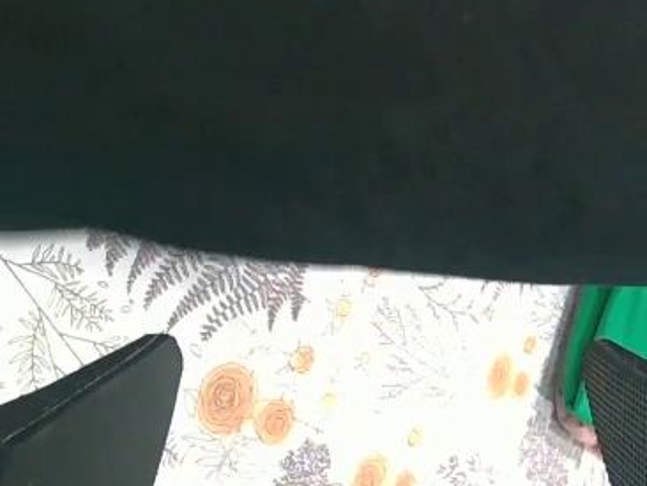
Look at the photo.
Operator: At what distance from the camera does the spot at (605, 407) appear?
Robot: 133 millimetres
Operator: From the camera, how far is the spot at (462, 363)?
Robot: 538 millimetres
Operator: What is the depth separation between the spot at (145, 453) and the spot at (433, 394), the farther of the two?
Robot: 379 millimetres
